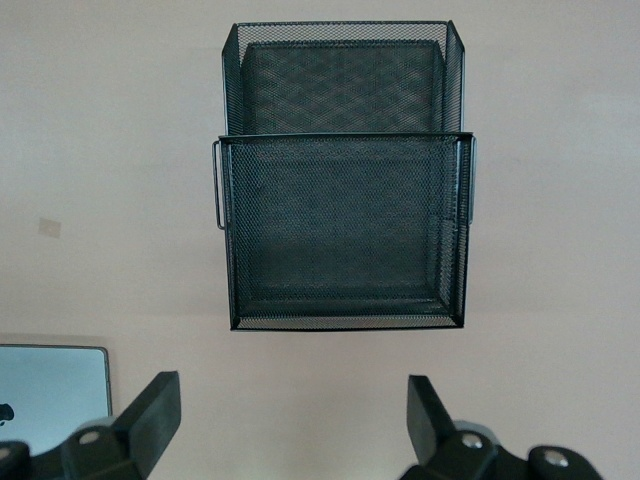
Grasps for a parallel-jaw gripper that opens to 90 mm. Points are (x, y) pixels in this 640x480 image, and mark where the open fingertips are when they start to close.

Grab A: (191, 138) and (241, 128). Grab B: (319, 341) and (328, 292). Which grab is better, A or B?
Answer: B

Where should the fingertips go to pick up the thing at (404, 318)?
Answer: [[325, 336], [326, 297]]

